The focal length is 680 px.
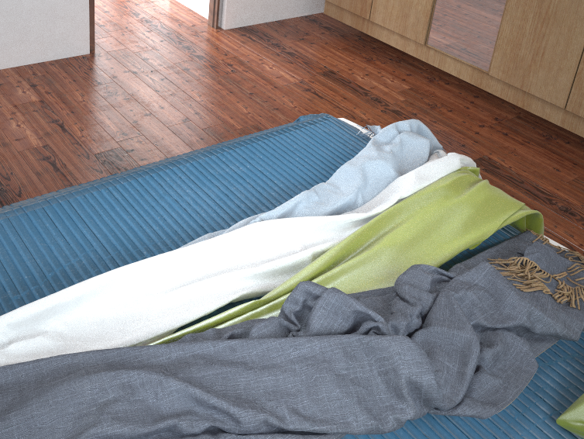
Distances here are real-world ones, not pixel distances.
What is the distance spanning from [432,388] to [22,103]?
249cm

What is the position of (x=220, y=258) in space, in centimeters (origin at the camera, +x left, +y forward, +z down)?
(20, 193, 10)

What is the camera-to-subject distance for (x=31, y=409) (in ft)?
4.47

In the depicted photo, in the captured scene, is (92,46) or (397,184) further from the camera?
(92,46)

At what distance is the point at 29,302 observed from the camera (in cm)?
177

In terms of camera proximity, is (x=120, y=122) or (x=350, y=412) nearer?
(x=350, y=412)

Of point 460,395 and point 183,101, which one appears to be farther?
point 183,101

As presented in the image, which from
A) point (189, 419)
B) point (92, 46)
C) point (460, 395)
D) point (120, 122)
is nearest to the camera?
point (189, 419)

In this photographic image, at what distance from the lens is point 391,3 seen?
12.7 feet

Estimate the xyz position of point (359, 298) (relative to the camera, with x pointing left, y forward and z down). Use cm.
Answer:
(-17, 177, 19)

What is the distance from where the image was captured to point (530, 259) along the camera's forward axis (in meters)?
1.99

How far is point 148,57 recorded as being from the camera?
3.79 m

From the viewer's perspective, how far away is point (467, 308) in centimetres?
178

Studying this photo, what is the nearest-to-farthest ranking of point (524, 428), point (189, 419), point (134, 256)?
point (189, 419) < point (524, 428) < point (134, 256)

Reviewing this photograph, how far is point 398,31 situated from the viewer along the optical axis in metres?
3.90

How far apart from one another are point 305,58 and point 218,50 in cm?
53

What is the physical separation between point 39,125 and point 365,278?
6.10 feet

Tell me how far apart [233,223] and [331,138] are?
2.26 ft

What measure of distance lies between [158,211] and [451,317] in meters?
0.94

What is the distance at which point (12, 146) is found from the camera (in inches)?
113

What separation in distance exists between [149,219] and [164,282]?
332 millimetres

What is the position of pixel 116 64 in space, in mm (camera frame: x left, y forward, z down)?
(981, 3656, -849)

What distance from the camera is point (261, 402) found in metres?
1.47
